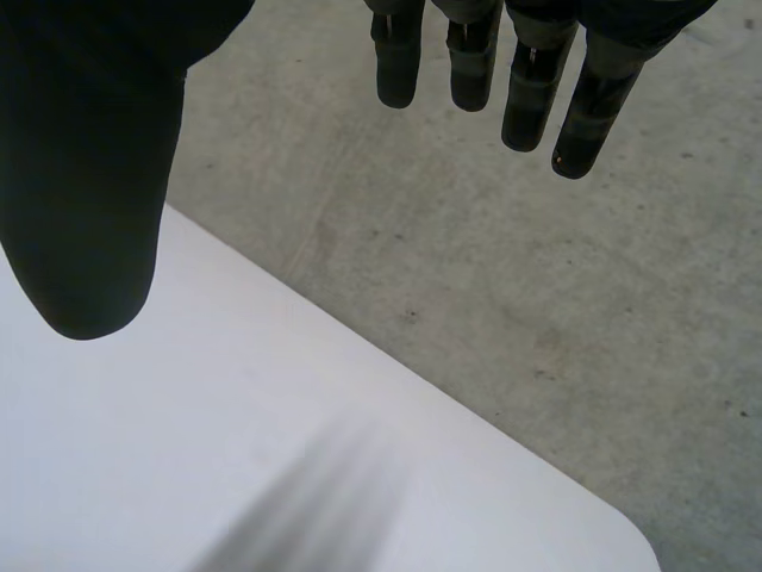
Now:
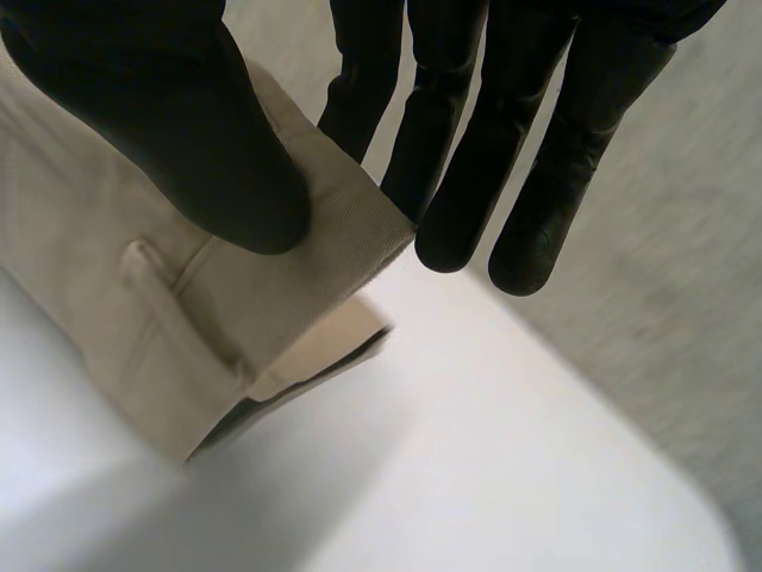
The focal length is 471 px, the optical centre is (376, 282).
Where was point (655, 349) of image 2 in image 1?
[556, 387]
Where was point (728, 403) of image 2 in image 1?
[628, 424]
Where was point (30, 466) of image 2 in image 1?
out of view
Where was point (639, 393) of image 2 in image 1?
[552, 431]
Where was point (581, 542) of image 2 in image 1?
out of view
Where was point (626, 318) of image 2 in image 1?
[524, 362]
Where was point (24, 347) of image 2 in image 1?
out of view
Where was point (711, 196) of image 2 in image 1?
[569, 239]
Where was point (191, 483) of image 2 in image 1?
out of view
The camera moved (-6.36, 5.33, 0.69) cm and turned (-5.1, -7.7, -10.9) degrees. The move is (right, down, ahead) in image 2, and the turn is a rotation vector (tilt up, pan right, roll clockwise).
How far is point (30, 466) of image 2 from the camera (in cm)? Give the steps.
Same point in image 1: out of view, so can't triangulate
Estimated depth ≈ 30.0 cm
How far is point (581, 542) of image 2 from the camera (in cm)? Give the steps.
Same point in image 1: out of view, so can't triangulate
Estimated depth ≈ 48.4 cm
